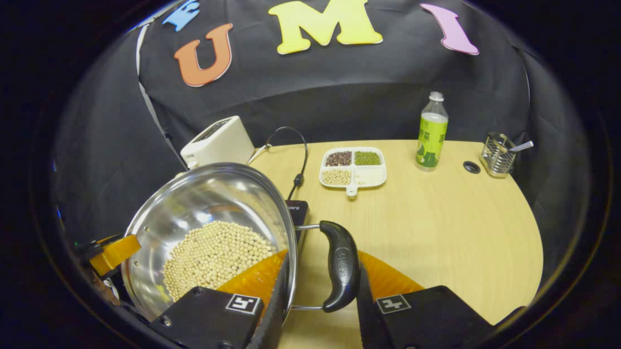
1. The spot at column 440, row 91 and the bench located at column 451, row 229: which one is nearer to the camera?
The bench located at column 451, row 229.
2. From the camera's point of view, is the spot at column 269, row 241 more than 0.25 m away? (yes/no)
No.
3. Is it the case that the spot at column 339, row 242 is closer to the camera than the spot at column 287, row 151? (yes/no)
Yes.
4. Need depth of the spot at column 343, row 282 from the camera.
Approximately 0.089 m.
